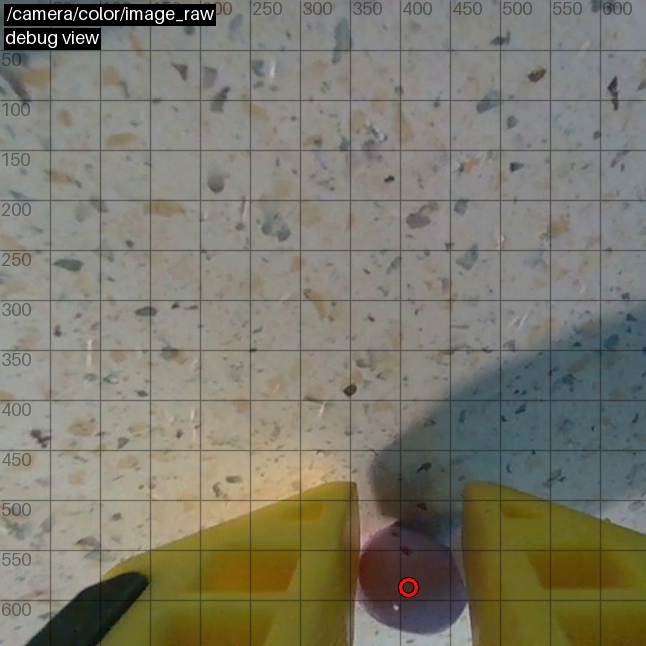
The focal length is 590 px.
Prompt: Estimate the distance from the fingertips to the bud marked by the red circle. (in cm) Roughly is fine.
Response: 1

